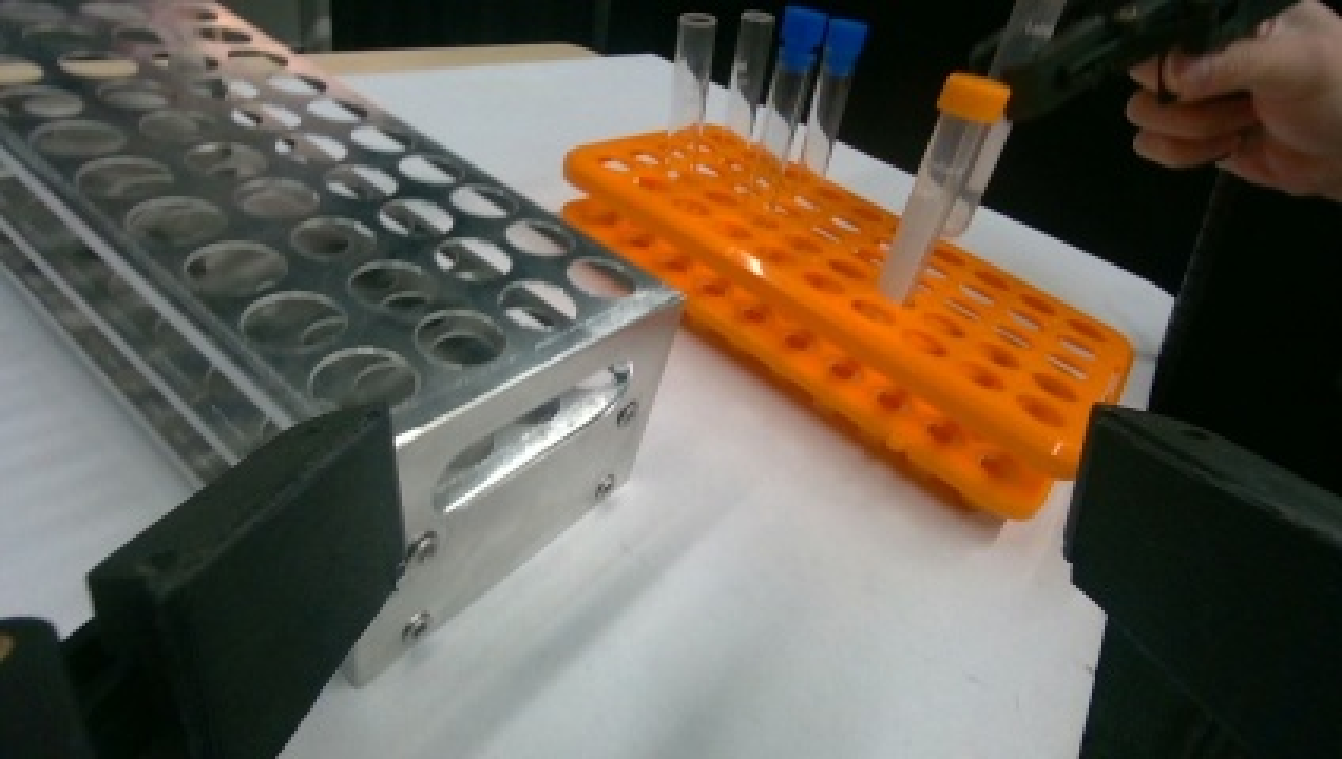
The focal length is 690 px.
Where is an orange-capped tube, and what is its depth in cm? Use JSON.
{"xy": [970, 102], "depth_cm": 22.5}
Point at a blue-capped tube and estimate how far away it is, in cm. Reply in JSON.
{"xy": [846, 39], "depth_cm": 28.8}
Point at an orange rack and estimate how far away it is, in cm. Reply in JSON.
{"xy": [963, 374], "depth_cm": 24.0}
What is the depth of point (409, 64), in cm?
54.4
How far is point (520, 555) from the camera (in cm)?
18.9
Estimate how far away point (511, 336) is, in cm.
15.2
